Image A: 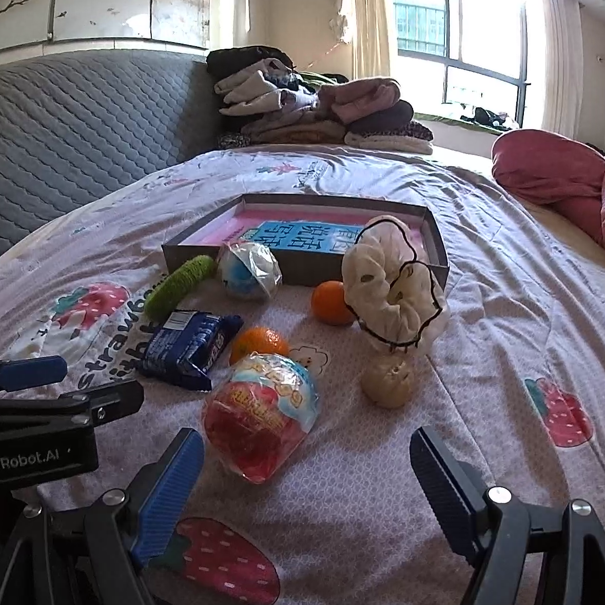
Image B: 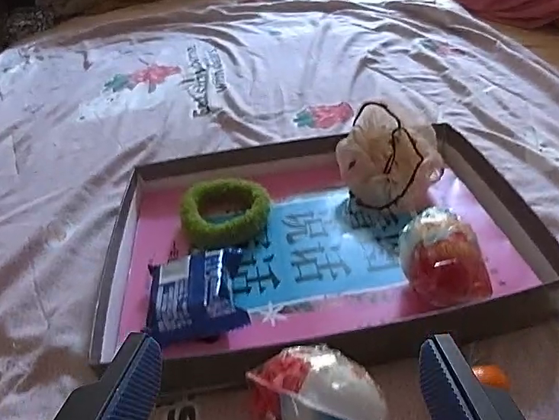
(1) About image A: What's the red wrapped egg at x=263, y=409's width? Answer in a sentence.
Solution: I'd estimate 4.9 cm.
